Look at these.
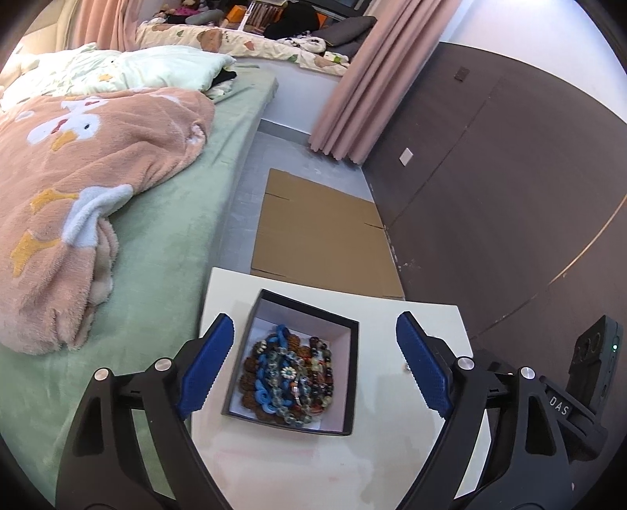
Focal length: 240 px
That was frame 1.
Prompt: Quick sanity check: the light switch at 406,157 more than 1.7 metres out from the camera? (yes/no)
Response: no

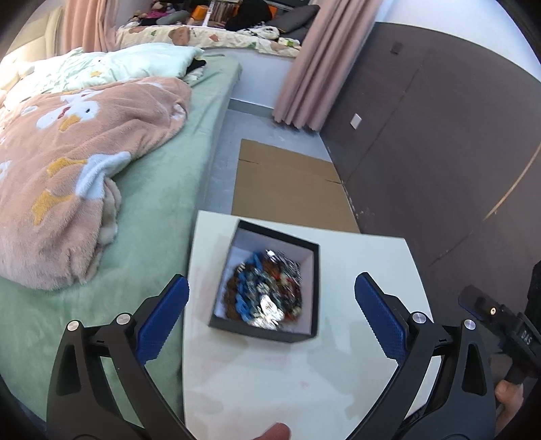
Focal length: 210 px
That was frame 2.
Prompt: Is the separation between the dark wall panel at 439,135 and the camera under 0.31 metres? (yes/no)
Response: no

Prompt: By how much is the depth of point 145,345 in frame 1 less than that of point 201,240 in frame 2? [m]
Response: 0.087

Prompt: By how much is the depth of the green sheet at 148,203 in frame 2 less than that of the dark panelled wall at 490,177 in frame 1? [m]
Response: 0.434

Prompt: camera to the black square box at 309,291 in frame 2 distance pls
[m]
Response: 0.232

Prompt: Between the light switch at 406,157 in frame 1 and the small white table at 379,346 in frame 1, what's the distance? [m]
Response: 1.253

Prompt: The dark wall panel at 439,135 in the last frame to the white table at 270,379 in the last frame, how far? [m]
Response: 0.987

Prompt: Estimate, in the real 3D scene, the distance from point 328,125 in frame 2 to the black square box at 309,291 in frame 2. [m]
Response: 1.671

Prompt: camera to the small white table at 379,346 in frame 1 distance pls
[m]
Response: 0.298

